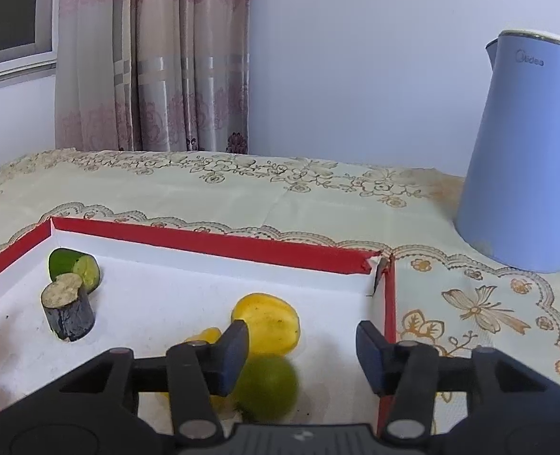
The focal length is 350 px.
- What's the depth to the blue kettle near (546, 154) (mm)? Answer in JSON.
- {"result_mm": 249}
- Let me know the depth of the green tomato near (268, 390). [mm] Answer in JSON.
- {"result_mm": 146}
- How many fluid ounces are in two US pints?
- Two US pints make 32 US fluid ounces.
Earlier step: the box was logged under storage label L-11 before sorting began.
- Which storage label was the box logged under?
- The box was logged under storage label L-11.
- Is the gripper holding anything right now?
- No, its fingers are spread apart and it doesn't appear to be holding anything.
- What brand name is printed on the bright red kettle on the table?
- The kettle is blue rather than red, and the name on it reads Midea.
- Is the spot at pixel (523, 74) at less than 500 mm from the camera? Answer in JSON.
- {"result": true}
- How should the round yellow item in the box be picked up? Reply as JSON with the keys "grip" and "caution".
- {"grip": "close the fingers gently on opposite sides of it", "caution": "avoid squeezing hard, as it may bruise or roll away"}
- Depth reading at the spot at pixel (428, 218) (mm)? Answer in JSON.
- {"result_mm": 379}
